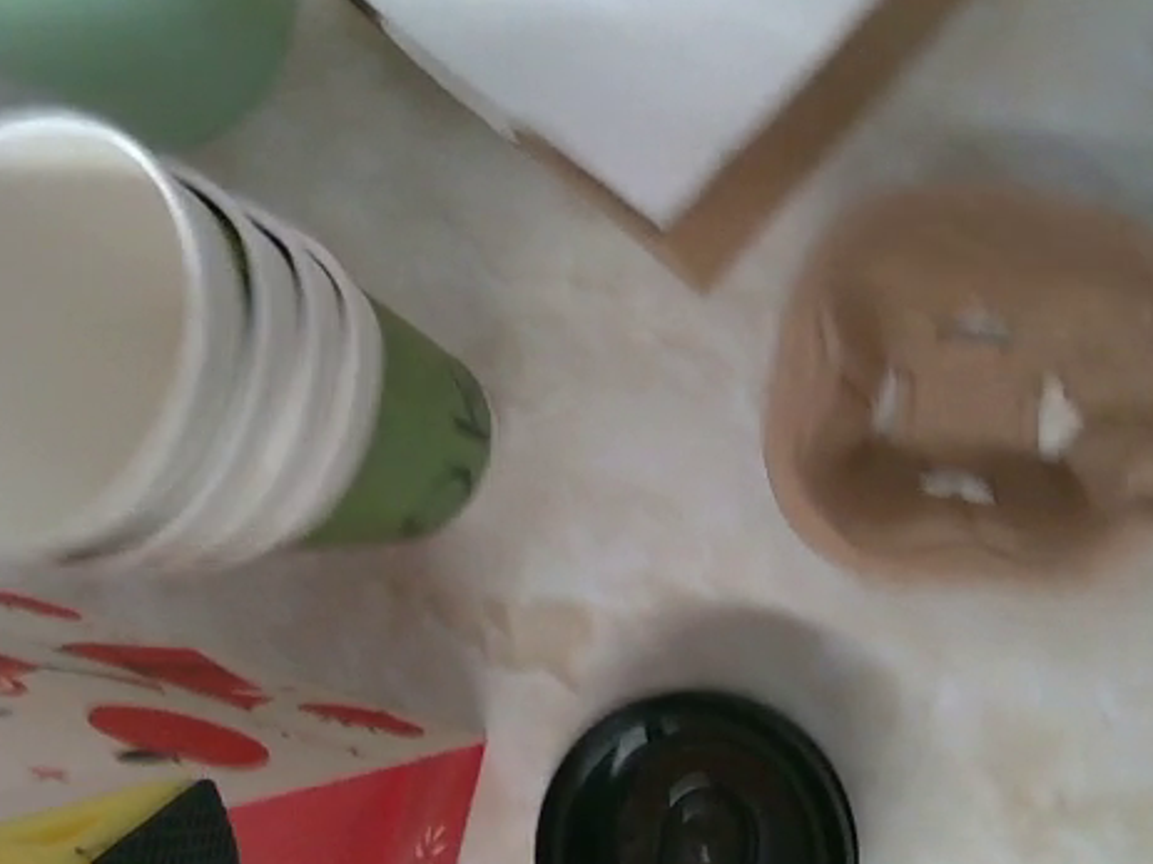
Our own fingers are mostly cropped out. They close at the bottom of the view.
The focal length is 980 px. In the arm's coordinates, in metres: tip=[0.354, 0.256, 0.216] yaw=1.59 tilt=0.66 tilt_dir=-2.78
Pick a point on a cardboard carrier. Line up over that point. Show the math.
Cardboard carrier: at (1099, 402)
Where the gripper would land: (876, 686)
Gap right in the picture ~ 0.067 m
Gap up in the picture ~ 0.080 m
Picture right, in the arm's axes = (cos(yaw), sin(yaw)) = (cos(1.59), sin(1.59)) = (-0.019, 1.000)
Picture up, in the arm's axes = (-sin(yaw), cos(yaw)) = (-1.000, -0.019)
Move = gap right * picture right + gap up * picture up = 0.067 * (-0.019, 1.000) + 0.080 * (-1.000, -0.019) = (-0.081, 0.065) m
New position = tip + move = (0.354, 0.256) + (-0.081, 0.065) = (0.273, 0.321) m
Distance to move = sqrt((-0.081)**2 + 0.065**2) = 0.104 m
Lined up already (within 0.02 m)? 0.104 >= 0.02, so no
